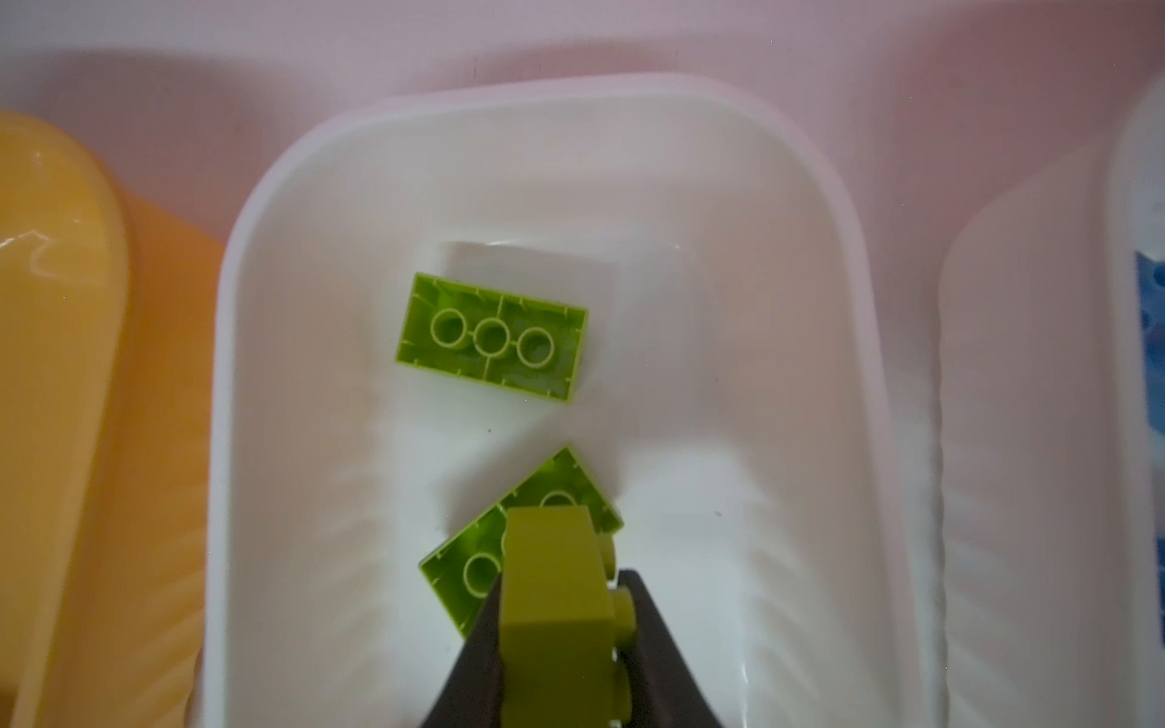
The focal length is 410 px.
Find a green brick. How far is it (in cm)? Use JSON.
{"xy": [507, 340], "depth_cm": 14.3}
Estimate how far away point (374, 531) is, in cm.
15.6
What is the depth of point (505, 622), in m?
0.07
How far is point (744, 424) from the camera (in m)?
0.15
